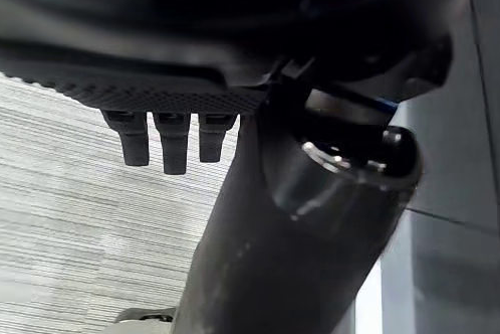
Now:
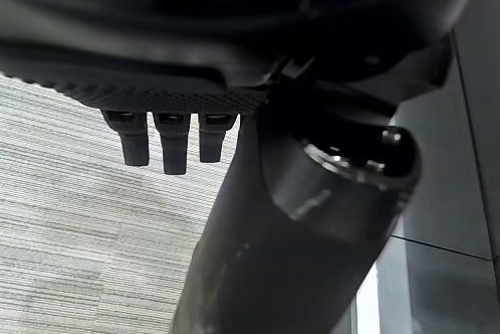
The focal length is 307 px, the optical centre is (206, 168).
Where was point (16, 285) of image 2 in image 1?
[17, 248]
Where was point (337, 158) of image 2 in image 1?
on the gripper
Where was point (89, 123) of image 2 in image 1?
hidden
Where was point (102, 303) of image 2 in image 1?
[103, 267]
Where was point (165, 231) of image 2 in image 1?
[166, 202]
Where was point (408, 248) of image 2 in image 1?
[414, 223]
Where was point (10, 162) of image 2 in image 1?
[12, 129]
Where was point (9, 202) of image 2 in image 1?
[11, 167]
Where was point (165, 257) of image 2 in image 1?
[165, 226]
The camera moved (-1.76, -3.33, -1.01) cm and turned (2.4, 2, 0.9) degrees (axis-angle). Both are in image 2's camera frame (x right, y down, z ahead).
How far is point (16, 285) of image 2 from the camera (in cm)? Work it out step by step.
In image 1: (17, 248)
Lens distortion: small
Corrected for the turn = (17, 248) rotated by (-2.4, -2, -0.9) degrees = (1, 267)
Disparity in y = 267 - 285 = -18 px
Pixels from centre = 267 - 168 = 99 px
Depth = (focal length * move down - pixels from centre * move ahead) / disparity = (307 * (-3.33) - 99 * (-1.01)) / (-18) = (-1022.31 - (-99.99)) / (-18) = -922.32 / (-18) = 51.2 cm
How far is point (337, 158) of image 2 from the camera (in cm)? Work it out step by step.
In image 1: it moves with the camera, so can't triangulate
Depth: about 5.7 cm
